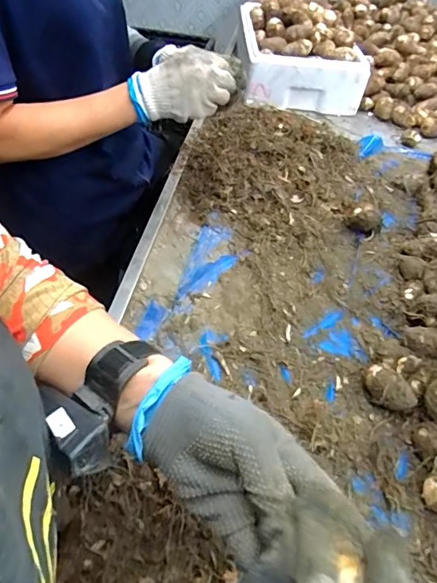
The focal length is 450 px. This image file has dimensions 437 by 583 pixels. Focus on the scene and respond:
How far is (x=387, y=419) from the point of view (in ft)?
1.755

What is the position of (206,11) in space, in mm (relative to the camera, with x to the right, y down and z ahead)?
(-63, -1494, 2217)

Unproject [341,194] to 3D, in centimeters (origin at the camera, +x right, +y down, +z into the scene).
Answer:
(22.6, -18.2, 82.1)

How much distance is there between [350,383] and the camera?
557 mm

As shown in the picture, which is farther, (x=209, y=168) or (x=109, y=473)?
(x=209, y=168)

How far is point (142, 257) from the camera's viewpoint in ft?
2.107

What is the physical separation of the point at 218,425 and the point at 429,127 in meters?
1.027

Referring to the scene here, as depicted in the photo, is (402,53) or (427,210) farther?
(402,53)

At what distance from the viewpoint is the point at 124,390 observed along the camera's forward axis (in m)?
0.331

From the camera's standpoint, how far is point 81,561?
1.297 ft

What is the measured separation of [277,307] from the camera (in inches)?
24.21

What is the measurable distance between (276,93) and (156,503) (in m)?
0.938

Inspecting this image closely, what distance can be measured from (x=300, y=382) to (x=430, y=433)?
14.0cm

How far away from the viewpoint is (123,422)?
336mm

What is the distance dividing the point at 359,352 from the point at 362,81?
2.386 ft

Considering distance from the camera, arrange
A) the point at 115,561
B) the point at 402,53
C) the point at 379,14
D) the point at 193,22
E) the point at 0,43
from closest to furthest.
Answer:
the point at 115,561, the point at 0,43, the point at 402,53, the point at 379,14, the point at 193,22

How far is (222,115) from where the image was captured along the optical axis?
3.120ft

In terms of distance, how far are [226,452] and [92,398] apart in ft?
0.343

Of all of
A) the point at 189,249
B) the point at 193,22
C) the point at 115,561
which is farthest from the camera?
the point at 193,22

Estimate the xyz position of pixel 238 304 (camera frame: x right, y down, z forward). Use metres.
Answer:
(0.027, 0.014, 0.620)

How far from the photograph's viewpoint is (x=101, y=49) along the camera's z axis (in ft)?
1.966

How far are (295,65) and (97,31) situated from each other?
1.842ft

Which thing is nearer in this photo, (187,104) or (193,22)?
(187,104)
